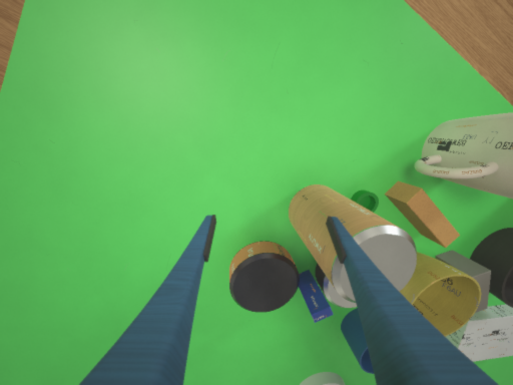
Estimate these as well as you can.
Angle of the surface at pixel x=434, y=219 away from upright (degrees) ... 90°
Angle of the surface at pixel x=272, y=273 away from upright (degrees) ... 90°
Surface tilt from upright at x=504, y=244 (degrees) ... 5°
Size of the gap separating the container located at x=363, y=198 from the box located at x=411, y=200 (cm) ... 1.7cm
